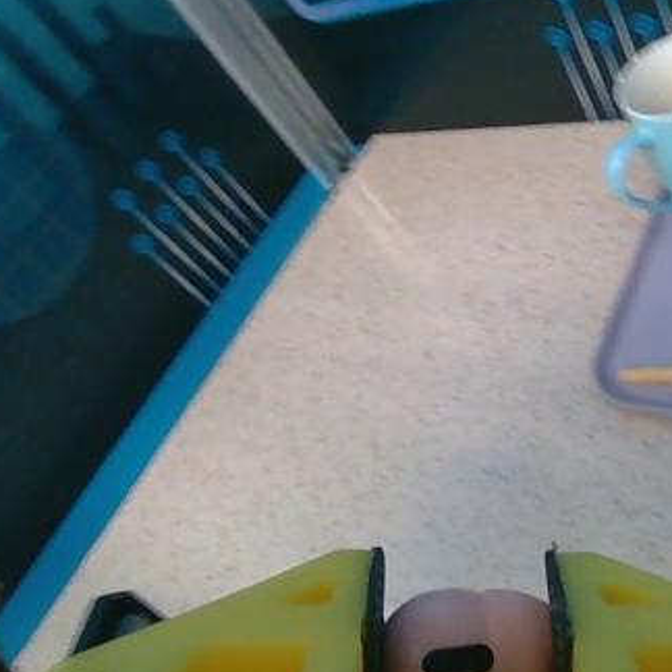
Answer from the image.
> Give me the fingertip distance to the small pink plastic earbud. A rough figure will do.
1 centimetre
